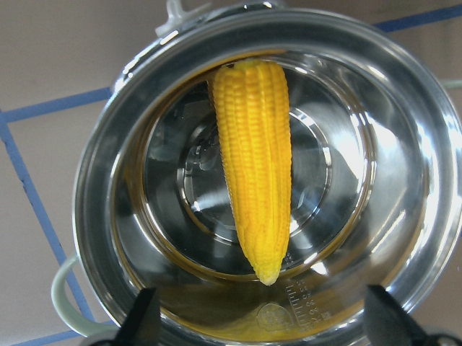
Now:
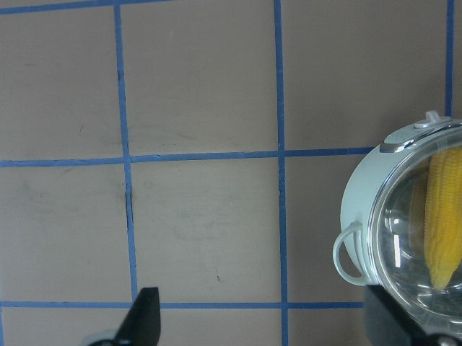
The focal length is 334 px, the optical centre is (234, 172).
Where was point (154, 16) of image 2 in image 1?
out of view
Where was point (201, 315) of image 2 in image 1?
out of view
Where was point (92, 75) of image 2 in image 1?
out of view
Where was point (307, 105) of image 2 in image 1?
[13, 27]
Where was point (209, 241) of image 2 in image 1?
out of view
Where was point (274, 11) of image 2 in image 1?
out of view
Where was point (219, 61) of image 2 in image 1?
out of view
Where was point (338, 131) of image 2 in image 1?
[85, 64]
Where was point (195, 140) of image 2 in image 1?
out of view
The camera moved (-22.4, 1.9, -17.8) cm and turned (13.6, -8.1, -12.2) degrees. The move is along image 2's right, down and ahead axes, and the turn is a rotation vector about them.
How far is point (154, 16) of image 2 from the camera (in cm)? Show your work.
Same point in image 1: out of view, so can't triangulate
Depth by eye ≈ 49.7 cm
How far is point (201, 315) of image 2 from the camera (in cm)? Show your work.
Same point in image 1: out of view, so can't triangulate
Depth by eye ≈ 53.3 cm
